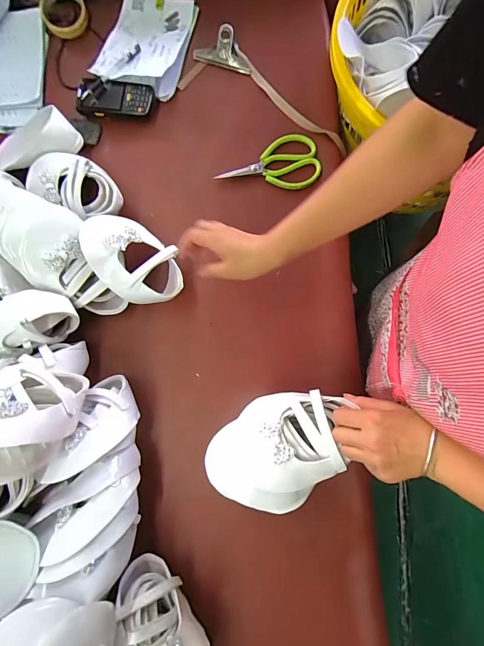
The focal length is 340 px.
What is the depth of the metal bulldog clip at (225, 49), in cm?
66.2
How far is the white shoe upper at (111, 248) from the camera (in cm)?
57.1
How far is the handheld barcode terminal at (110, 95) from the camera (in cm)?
66.0
